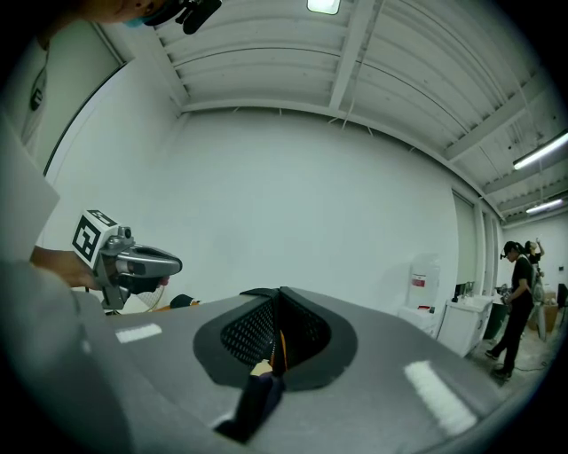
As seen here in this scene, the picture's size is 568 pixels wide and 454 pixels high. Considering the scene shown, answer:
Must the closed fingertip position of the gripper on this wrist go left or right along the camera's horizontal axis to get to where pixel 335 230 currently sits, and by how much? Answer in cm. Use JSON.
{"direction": "right", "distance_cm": 47.8}

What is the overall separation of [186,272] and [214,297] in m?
0.369

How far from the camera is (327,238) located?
1.173m

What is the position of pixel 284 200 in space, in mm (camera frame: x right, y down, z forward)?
(7, -229, 1239)

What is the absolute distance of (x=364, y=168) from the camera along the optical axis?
1317 mm

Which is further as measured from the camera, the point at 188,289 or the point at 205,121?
the point at 205,121

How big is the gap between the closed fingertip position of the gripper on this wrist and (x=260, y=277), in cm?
109.2

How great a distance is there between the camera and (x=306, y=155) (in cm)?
133.3

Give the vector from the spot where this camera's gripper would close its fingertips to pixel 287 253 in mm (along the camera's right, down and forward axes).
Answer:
(44, 189, 1041)

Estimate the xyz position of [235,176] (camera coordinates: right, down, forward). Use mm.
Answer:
(-491, -504, 1284)

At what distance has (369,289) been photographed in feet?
3.518

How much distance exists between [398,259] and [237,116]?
2.582 meters

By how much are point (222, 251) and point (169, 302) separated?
848mm

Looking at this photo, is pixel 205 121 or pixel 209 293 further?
pixel 205 121

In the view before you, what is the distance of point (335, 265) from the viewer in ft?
3.688

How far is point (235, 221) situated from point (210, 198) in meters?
0.375

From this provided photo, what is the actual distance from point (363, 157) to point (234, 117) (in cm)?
171.4

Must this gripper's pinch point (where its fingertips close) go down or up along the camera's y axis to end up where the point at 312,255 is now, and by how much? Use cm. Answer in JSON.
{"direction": "down", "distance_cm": 21.4}

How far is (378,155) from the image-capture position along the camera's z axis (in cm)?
135.8

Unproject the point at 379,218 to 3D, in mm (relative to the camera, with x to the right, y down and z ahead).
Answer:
(980, -69, 1208)

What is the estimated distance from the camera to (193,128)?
1.429m

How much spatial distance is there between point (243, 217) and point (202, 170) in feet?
2.486

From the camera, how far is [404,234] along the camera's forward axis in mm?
1173

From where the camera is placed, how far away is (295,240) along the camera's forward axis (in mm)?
1169
